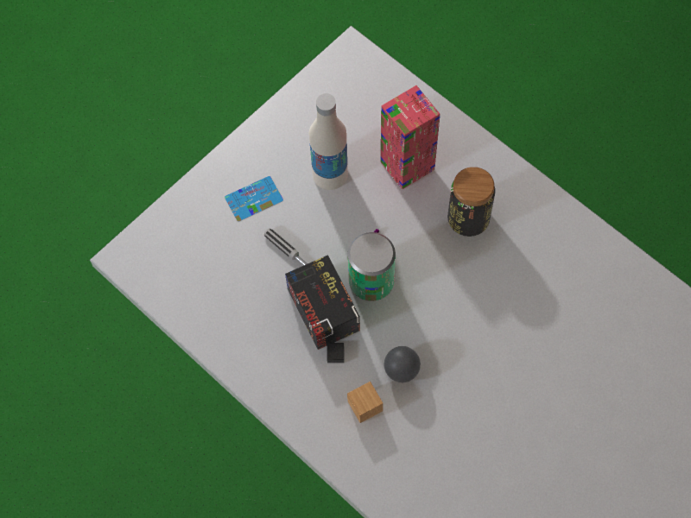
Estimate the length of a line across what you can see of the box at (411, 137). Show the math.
True span ≈ 9.1 cm
Endpoints: (381, 137), (437, 138)
Apparent span = √((437 - 381)² + (138 - 137)²) = 56 px
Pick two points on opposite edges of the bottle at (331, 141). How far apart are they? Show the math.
True span ≈ 5.9 cm
Endpoints: (309, 142), (346, 141)
Apparent span = √((346 - 309)² + (142 - 141)²) = 37 px
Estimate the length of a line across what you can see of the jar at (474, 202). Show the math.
True span ≈ 6.8 cm
Endpoints: (450, 198), (492, 205)
Apparent span = √((492 - 450)² + (205 - 198)²) = 43 px
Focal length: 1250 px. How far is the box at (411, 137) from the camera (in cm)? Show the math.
Distance from the camera = focal length × true span / apparent span = 1250 × 9.1 / 56 = 203.1 cm
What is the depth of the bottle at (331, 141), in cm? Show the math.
Distance from the camera = focal length × true span / apparent span = 1250 × 5.9 / 37 = 199.3 cm
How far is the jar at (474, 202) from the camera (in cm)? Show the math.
Distance from the camera = focal length × true span / apparent span = 1250 × 6.8 / 43 = 197.7 cm
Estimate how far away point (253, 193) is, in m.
2.093
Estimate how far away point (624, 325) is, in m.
1.983
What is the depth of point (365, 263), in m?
1.916
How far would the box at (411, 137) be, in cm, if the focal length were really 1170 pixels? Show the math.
Distance from the camera = focal length × true span / apparent span = 1170 × 9.1 / 56 = 190.1 cm
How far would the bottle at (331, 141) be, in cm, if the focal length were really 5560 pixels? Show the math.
Distance from the camera = focal length × true span / apparent span = 5560 × 5.9 / 37 = 886.6 cm
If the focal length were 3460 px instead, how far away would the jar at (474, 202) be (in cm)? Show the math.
Distance from the camera = focal length × true span / apparent span = 3460 × 6.8 / 43 = 547.2 cm
